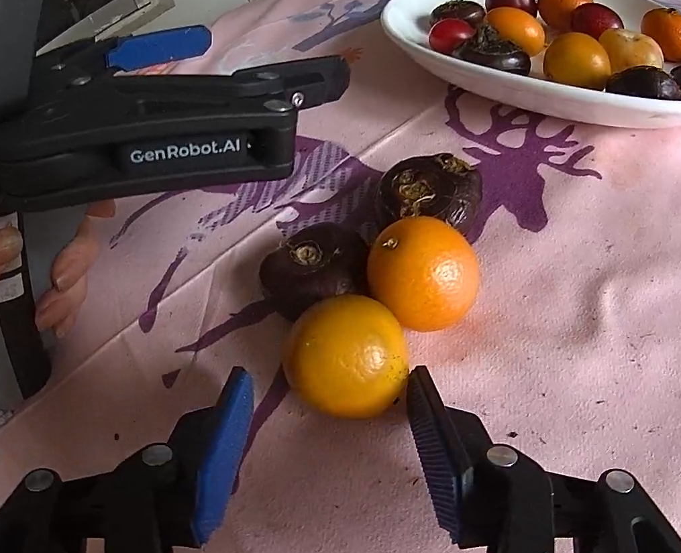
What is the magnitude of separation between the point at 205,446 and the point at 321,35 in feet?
1.169

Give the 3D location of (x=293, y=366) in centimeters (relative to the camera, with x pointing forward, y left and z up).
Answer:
(11.0, 1.3, -2.4)

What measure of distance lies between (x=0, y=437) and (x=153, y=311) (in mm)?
111

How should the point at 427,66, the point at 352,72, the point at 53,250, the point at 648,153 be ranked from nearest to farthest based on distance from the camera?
the point at 53,250 < the point at 648,153 < the point at 427,66 < the point at 352,72

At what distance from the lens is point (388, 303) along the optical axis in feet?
0.406

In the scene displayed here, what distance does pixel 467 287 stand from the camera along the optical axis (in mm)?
122

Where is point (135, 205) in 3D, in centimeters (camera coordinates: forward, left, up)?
(23.2, 12.8, 4.4)

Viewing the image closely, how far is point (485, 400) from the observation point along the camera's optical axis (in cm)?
11.9

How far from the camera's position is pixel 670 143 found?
163mm

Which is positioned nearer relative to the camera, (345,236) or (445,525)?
(445,525)

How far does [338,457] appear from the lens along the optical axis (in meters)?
0.117

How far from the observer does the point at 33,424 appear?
0.143 metres

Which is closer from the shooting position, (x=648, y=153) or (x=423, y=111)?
(x=648, y=153)

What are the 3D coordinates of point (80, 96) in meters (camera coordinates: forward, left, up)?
(0.092, 0.074, 0.051)

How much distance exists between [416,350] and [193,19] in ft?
4.697

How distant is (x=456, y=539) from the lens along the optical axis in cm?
6.8

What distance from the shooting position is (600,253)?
139 mm

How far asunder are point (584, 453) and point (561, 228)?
89 mm

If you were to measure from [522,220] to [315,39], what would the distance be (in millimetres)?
270

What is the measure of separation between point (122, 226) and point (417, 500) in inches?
8.43

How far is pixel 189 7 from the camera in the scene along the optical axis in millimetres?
1096

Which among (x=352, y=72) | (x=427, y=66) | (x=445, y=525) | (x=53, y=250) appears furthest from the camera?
(x=352, y=72)

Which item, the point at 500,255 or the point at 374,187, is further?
the point at 374,187
